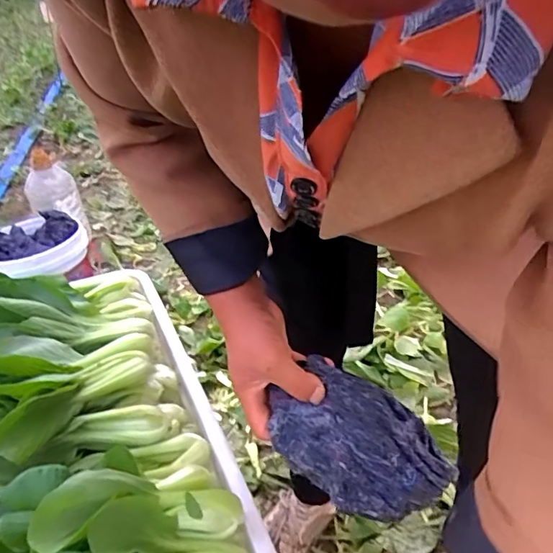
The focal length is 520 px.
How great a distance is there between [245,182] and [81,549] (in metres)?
0.284

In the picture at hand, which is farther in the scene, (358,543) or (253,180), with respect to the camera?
(358,543)

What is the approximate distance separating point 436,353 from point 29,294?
2.636 feet

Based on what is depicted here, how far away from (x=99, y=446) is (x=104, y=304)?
249mm

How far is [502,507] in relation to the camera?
1.012ft

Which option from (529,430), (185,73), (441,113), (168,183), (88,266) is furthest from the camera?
(88,266)

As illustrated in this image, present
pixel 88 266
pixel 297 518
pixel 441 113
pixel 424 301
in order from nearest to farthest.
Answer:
pixel 441 113
pixel 297 518
pixel 424 301
pixel 88 266

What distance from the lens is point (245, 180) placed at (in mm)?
310

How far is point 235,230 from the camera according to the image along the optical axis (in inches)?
16.74

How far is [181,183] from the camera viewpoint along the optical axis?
400mm

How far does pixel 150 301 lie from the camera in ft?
2.514

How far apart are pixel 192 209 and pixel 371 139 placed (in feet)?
0.662

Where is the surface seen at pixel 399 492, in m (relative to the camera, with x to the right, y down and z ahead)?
(0.094, 0.164, 0.393)

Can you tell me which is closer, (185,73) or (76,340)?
(185,73)

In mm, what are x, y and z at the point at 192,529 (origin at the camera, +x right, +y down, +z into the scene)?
(-70, 212, 433)

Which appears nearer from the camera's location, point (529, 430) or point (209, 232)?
point (529, 430)

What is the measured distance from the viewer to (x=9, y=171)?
2233 mm

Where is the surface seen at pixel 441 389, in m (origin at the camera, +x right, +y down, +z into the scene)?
(0.332, 0.228, 1.036)

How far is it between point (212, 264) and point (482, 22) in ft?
0.919

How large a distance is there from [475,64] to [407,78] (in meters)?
0.037

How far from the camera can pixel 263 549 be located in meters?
0.439

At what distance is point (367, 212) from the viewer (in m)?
0.285

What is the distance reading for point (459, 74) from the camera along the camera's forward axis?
0.568 ft
